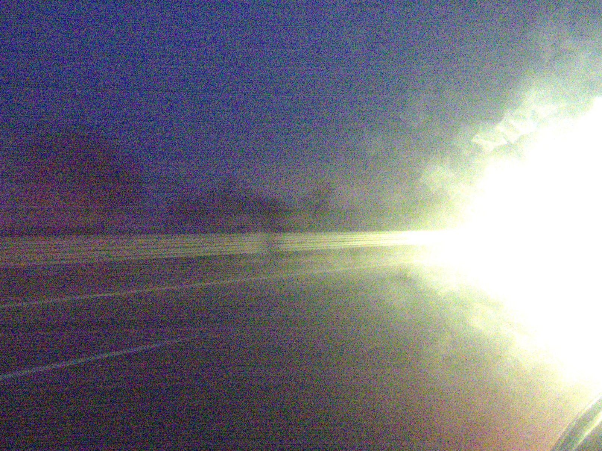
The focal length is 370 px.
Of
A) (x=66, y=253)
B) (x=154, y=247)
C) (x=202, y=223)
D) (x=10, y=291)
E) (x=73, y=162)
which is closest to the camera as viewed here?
(x=10, y=291)

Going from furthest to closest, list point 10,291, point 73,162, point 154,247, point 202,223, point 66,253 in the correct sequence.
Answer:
point 73,162 → point 202,223 → point 154,247 → point 66,253 → point 10,291

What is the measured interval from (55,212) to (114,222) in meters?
1.95

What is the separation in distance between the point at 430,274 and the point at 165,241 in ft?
27.2

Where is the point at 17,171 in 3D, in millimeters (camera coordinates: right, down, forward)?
(-9140, -1686, 11955)

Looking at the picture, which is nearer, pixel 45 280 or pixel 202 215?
pixel 45 280

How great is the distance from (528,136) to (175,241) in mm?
10979

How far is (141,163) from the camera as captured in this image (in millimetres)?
57337

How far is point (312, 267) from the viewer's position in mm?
12395

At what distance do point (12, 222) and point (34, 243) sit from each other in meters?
3.63

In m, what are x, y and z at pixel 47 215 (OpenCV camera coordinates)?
(-8.51, -0.33, 12.48)

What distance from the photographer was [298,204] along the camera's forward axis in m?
19.1

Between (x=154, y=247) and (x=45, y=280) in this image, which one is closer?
(x=45, y=280)

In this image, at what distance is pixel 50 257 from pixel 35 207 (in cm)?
338

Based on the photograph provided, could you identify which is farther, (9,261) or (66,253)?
(66,253)

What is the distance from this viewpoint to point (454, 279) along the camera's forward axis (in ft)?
33.5

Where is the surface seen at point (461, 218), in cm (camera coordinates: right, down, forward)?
(1296, -52, 3025)

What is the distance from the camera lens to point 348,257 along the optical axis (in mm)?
16861

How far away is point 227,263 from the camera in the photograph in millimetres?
13333

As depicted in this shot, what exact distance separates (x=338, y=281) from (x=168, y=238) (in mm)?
5736

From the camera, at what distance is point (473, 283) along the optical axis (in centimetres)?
932

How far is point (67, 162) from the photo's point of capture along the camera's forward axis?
45827 mm

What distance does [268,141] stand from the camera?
5.91ft
